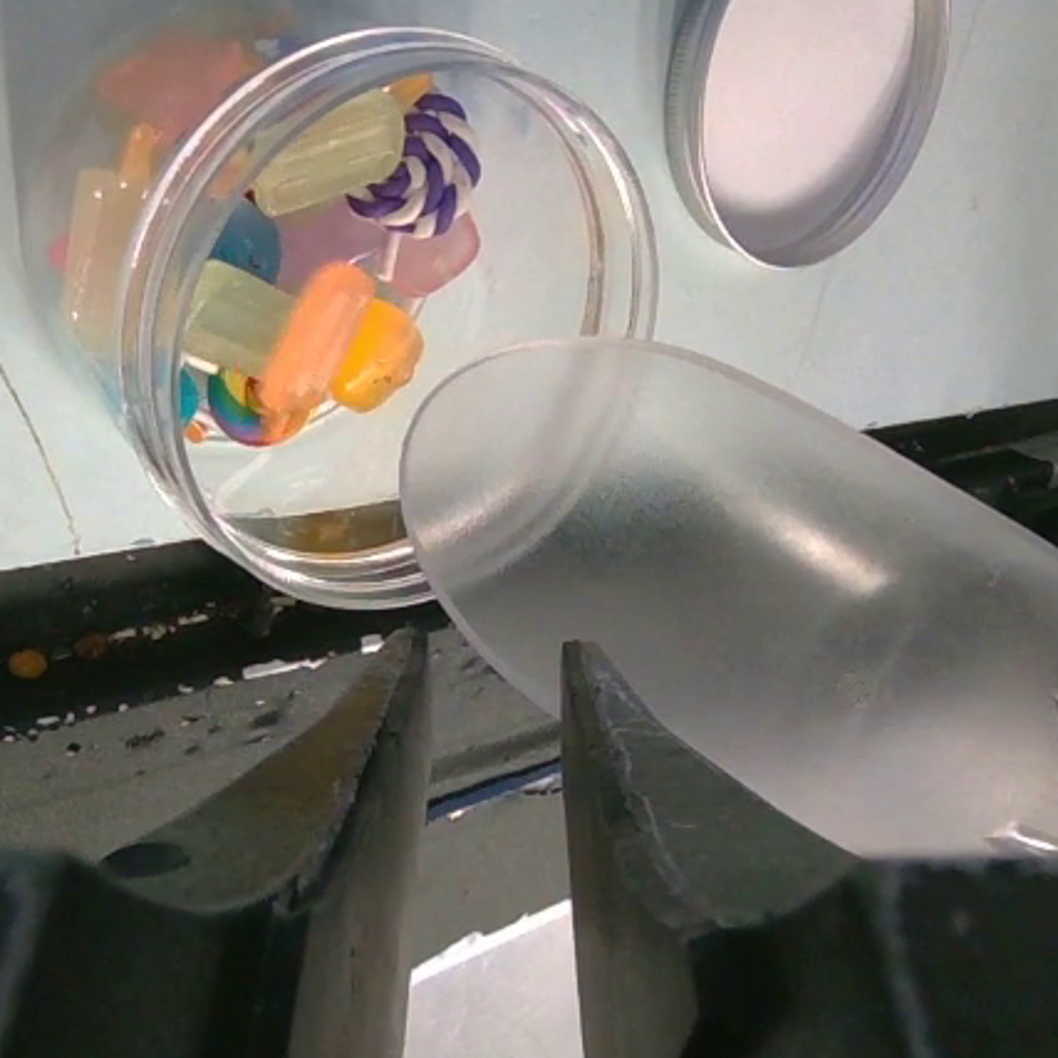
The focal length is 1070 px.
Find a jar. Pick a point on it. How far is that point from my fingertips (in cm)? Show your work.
Where the fingertips would meet: pixel (487, 664), depth ≈ 14.9 cm
Jar: pixel (291, 504), depth ≈ 22.3 cm
Forward = object depth - fingertip depth = 22.3 - 14.9 = 7.4 cm
Right of the fingertips ≈ -4.2 cm
Down from the fingertips ≈ -2.5 cm
Distance = √(forward² + right² + down²) = √(7.4² + (-4.2)² + (-2.5)²) = 8.9 cm
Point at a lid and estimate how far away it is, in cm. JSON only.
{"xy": [816, 16], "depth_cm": 24.7}
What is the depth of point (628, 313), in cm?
17.8
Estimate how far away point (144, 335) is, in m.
0.13
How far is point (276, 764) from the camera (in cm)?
9.9
